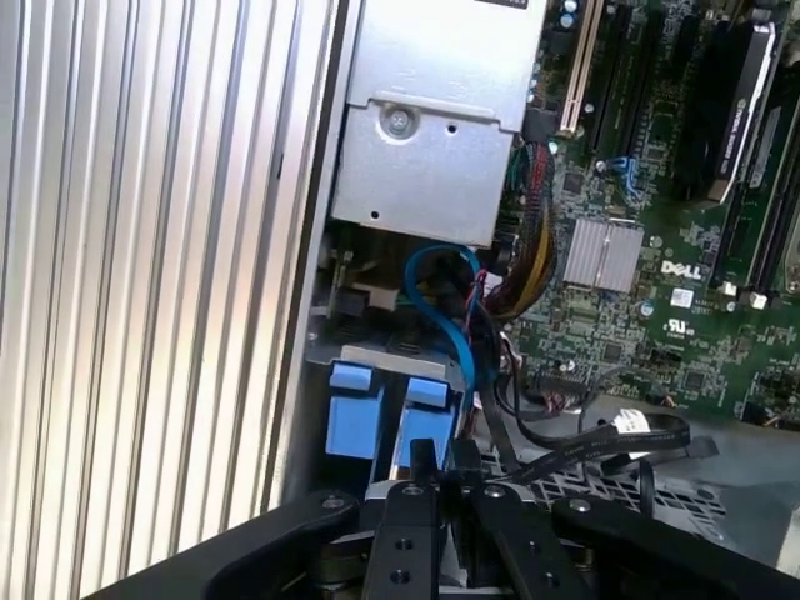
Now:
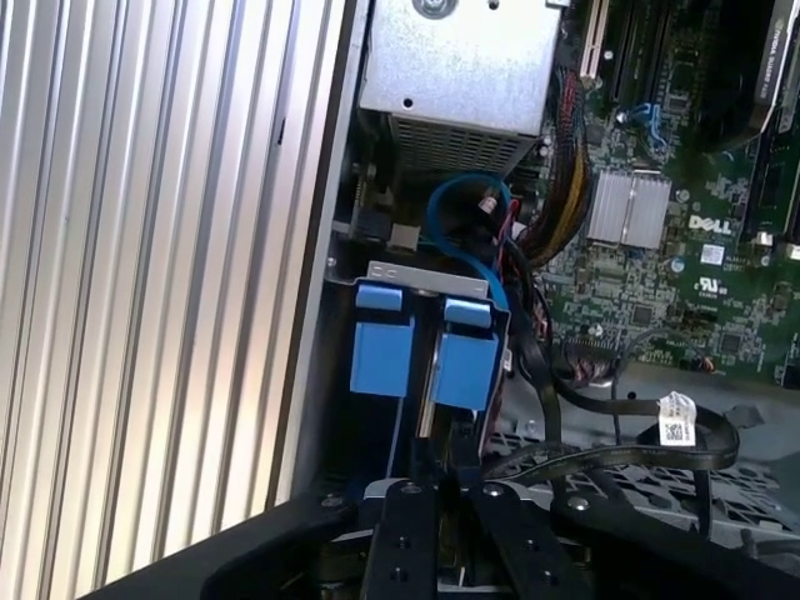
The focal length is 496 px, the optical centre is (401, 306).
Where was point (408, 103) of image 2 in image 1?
[375, 215]
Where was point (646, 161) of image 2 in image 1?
[623, 209]
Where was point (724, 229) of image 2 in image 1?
[694, 274]
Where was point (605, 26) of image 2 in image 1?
[587, 79]
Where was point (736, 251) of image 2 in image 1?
[705, 295]
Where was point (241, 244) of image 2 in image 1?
[243, 273]
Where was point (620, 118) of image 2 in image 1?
[600, 166]
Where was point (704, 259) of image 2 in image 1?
[674, 302]
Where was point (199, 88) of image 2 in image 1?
[202, 125]
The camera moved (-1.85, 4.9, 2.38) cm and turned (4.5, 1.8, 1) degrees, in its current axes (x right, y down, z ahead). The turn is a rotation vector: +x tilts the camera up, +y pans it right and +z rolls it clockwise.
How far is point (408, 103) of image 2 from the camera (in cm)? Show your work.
Match in image 1: (375, 215)
Lens distortion: small
With the camera's turn undone = (375, 215) rotated by (-4.5, -1.8, -1) degrees = (358, 255)
Shift in y = 255 - 103 = 152 px
Pixels from centre = 255 - 306 = -51 px
Depth = (focal length * move down - pixels from centre * move ahead) / shift = (496 * 4.9 - (-51) * 2.38) / 152 = (2430.4 - (-121.38)) / 152 = 2551.78 / 152 = 16.8 cm
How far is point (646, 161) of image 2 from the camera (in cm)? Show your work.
Match in image 1: (623, 209)
Lens distortion: small
With the camera's turn undone = (623, 209) rotated by (-4.5, -1.8, -1) degrees = (601, 246)
Shift in y = 246 - 161 = 85 px
Pixels from centre = 246 - 306 = -60 px
Depth = (focal length * move down - pixels from centre * move ahead) / shift = (496 * 4.9 - (-60) * 2.38) / 85 = (2430.4 - (-142.8)) / 85 = 2573.2 / 85 = 30.3 cm
